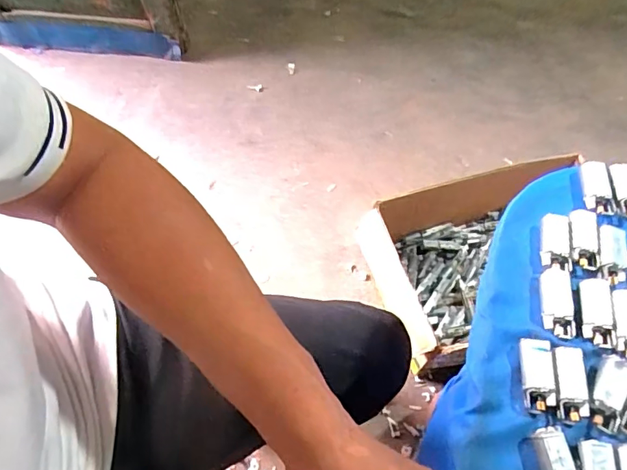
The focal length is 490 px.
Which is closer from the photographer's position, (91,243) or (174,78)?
(91,243)

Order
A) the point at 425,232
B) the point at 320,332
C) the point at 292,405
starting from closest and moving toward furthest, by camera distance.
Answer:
1. the point at 292,405
2. the point at 320,332
3. the point at 425,232

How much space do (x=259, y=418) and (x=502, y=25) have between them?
4.998 ft

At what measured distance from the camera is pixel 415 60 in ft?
4.762

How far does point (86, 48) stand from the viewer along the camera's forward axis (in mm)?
1382

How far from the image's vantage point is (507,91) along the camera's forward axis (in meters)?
1.347

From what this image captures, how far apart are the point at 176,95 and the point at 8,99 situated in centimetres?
112.6

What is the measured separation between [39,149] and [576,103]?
1353mm

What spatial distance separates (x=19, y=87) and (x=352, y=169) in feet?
3.226

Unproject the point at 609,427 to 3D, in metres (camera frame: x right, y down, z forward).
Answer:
(0.186, 0.121, 0.308)

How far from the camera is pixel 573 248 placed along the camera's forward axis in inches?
14.23

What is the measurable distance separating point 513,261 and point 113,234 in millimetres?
283

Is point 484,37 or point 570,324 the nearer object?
point 570,324

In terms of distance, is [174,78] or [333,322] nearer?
[333,322]

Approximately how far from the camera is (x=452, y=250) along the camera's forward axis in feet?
3.375

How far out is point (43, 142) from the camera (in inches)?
10.41

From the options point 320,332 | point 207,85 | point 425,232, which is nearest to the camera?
point 320,332

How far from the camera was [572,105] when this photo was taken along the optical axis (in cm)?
128.5

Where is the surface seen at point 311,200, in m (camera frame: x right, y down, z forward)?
(-0.005, -0.081, 1.163)

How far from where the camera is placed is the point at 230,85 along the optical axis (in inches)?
50.98

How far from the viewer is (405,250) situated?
41.19 inches

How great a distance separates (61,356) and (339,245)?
762mm

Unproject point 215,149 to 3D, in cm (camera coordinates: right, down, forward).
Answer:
(-24.9, -21.7, 124.7)
